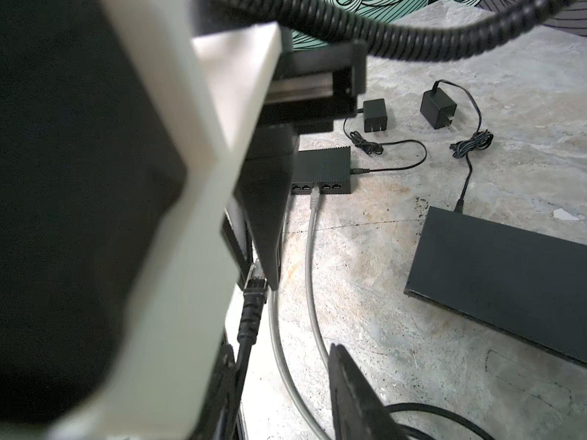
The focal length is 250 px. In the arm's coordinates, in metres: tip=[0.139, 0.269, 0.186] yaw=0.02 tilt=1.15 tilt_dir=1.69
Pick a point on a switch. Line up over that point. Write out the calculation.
Switch: at (322, 167)
Where the gripper would land: (278, 357)
Gap right in the picture ≈ 0.034 m
Gap up in the picture ≈ 0.258 m
Picture right, in the arm's axes = (cos(yaw), sin(yaw)) = (cos(0.02), sin(0.02)) = (1.000, 0.020)
Picture up, in the arm's axes = (-sin(yaw), cos(yaw)) = (-0.020, 1.000)
Move = gap right × picture right + gap up × picture up = 0.034 × (1.000, 0.020) + 0.258 × (-0.020, 1.000) = (0.029, 0.259) m
Goal = tip + move = (0.139, 0.269) + (0.029, 0.259) = (0.168, 0.528) m
Length of the move = √(0.029² + 0.259²) = 0.261 m
Lined up before the move (within 0.02 m)? 0.261 ≥ 0.02, so no
